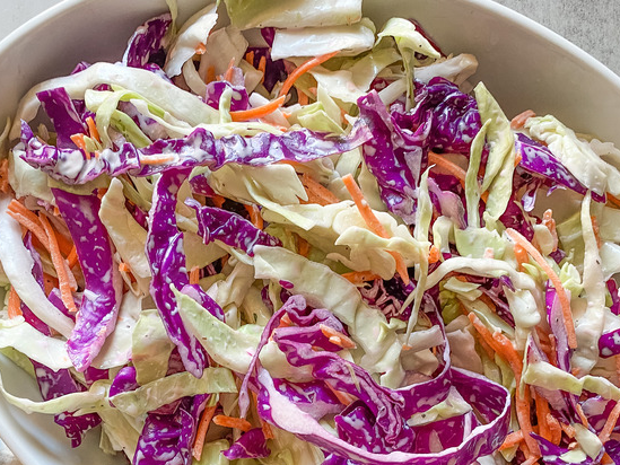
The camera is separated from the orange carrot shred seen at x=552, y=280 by 36.2 cm.
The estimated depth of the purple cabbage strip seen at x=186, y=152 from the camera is 35.5 cm.
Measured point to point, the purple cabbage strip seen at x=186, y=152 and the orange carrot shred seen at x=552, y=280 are 13.3 cm apart.
